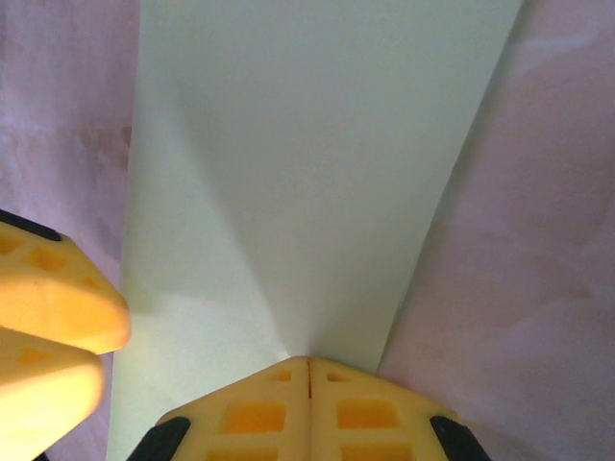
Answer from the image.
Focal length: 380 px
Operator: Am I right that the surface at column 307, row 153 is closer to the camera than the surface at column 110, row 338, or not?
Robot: Yes.
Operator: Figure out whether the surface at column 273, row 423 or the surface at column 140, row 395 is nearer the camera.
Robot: The surface at column 273, row 423.
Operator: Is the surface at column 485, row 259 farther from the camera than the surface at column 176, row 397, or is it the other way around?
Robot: The surface at column 176, row 397.
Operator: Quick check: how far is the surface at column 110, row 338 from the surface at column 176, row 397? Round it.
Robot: 2 inches.
